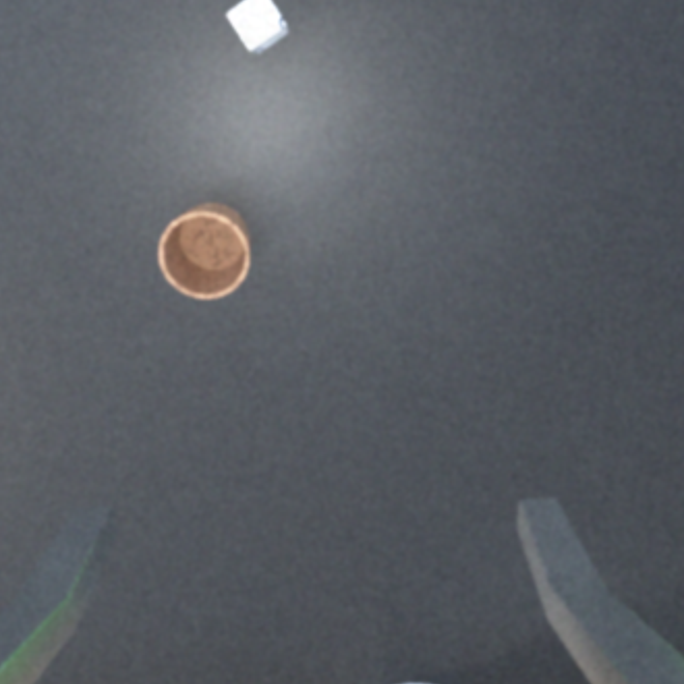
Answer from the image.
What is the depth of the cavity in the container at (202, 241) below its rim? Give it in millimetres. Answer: About 36 millimeters.
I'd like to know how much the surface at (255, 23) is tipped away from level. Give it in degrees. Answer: About 0°.
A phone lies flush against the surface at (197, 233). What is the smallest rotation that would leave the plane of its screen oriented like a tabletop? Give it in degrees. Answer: About 0°.
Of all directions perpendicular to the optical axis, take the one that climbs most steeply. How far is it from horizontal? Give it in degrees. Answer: About 23°.
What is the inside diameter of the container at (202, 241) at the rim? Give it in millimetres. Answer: About 39 millimeters.
